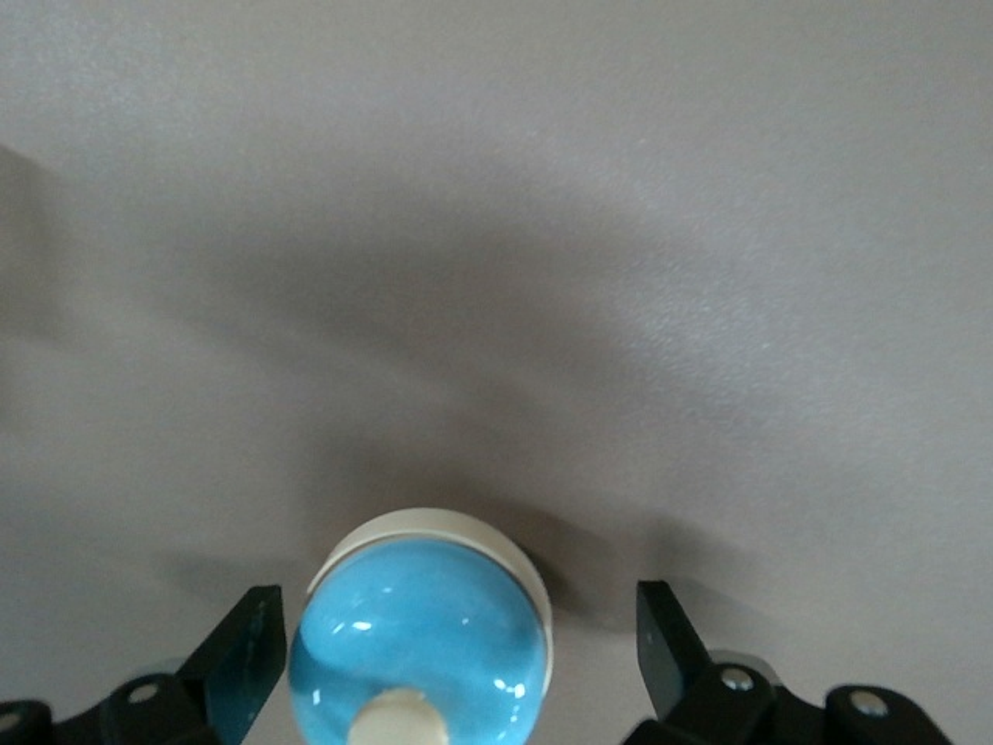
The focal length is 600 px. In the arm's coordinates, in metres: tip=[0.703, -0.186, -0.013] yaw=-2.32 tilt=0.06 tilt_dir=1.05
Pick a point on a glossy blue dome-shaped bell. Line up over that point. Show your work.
Glossy blue dome-shaped bell: at (422, 644)
Going straight down, the gripper lands at: (460, 593)
Error right in the image ≈ -0.002 m
Error up in the image ≈ 0.012 m, ignoring height (the point only appears below the landing spot because of the viewpoint)
Image right, in the arm's axes = (cos(yaw), sin(yaw)) = (cos(-2.32), sin(-2.32)) = (-0.681, -0.732)
Image up, in the arm's axes = (-sin(yaw), cos(yaw)) = (0.732, -0.681)
Move = error right * image right + error up * image up = -0.002 * (-0.681, -0.732) + 0.012 * (0.732, -0.681) = (0.010, -0.007) m
Target = tip + move = (0.703, -0.186) + (0.010, -0.007) = (0.713, -0.193) m
Distance to move = sqrt(0.010^2 + (-0.007)^2) = 0.012 m
Lined up already (within 0.02 m)? 0.012 < 0.02, so yes
